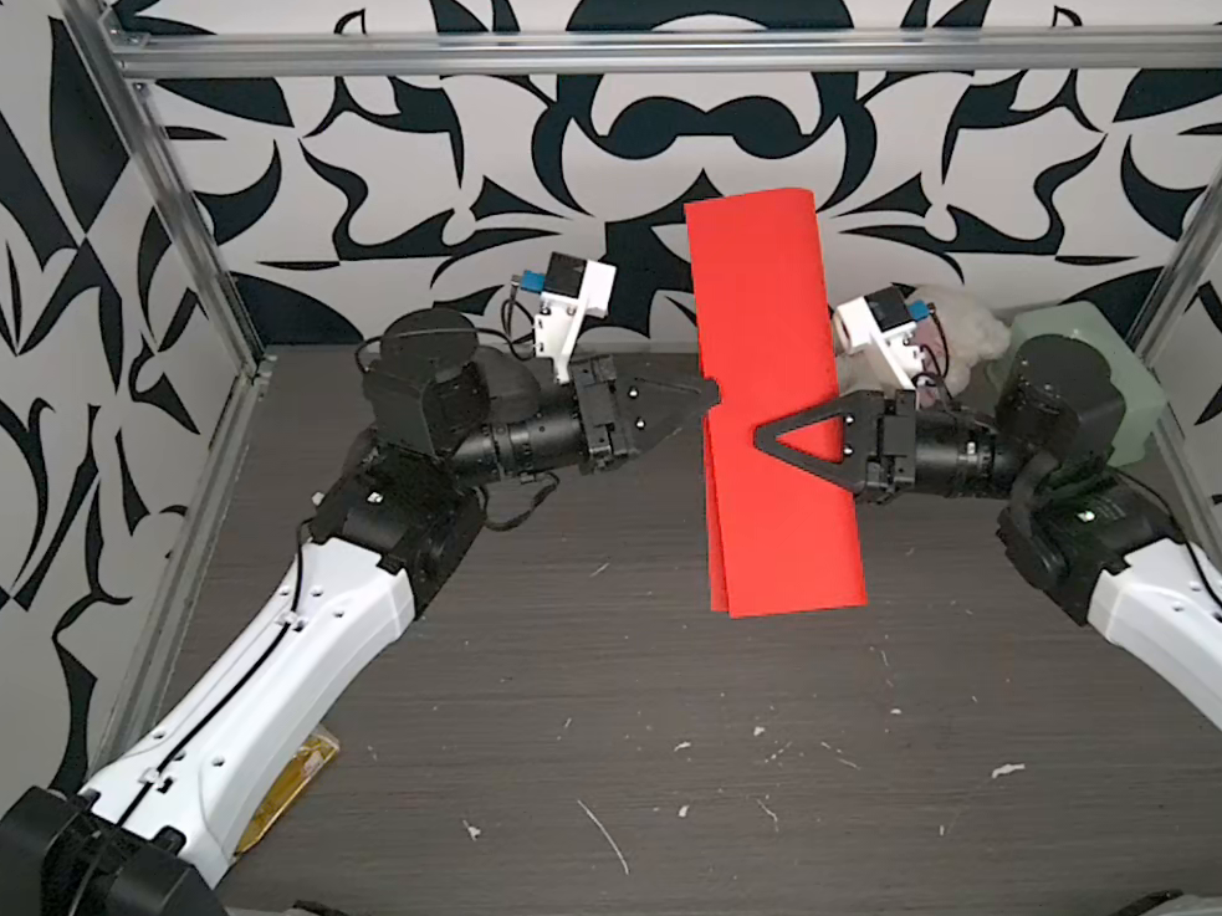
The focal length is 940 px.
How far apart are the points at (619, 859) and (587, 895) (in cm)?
4.0
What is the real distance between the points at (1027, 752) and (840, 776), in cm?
17.9
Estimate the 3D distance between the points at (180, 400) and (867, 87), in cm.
86.1
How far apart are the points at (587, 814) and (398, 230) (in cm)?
69.5
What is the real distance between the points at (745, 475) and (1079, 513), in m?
0.211
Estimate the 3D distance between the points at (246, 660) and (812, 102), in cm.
80.2
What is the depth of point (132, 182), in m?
1.008
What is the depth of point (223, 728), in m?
0.450
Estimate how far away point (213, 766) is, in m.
0.438
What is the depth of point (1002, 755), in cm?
88.4
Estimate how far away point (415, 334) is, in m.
0.553
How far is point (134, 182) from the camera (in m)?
1.011
